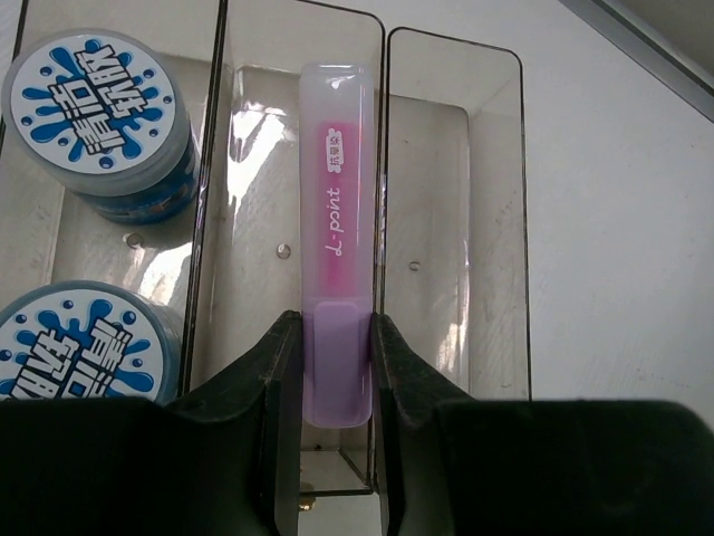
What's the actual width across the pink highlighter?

22mm

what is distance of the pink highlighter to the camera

135mm

